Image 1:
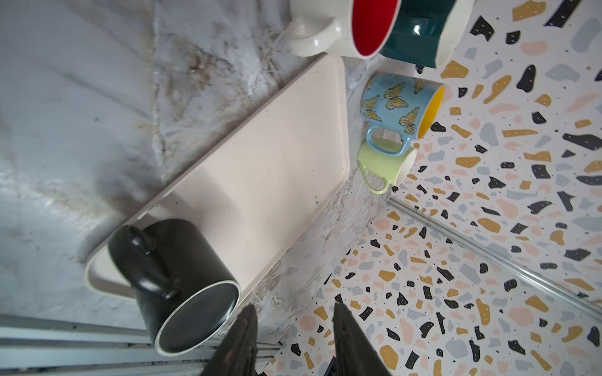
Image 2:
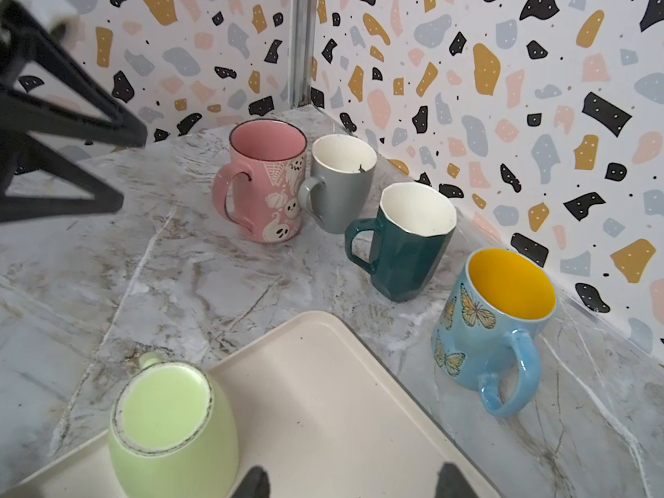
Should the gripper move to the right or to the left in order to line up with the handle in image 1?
Left

